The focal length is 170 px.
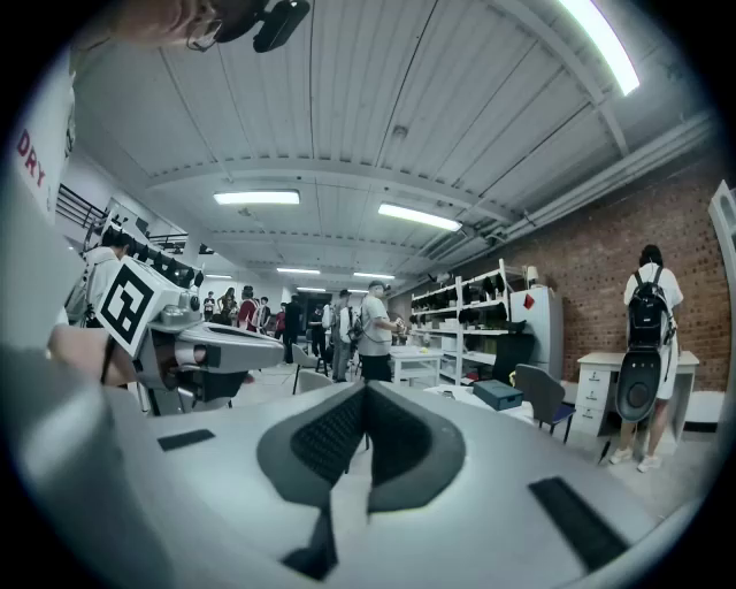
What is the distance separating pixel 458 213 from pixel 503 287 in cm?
138.1

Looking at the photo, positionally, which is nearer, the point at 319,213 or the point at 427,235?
the point at 319,213

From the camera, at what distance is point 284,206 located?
246.6cm

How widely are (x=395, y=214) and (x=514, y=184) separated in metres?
1.743

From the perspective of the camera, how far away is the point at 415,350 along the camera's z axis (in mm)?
2124

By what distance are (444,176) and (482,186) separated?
1.951ft

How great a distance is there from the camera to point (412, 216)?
2165mm

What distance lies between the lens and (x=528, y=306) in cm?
165.6

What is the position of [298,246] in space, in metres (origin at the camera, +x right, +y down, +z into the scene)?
(-1.727, -1.171, 3.860)

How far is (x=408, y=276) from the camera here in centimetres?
498.3

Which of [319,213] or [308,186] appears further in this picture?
[319,213]

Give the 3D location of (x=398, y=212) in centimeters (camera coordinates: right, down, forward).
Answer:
(35.3, -107.6, 208.3)

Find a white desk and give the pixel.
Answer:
(595, 384)

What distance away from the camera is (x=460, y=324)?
2.842 metres

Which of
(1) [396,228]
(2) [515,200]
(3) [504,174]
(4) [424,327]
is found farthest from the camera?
(4) [424,327]

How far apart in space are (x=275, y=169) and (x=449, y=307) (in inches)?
142.90

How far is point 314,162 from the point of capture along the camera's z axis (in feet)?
5.310

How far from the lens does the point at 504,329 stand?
6.482 feet
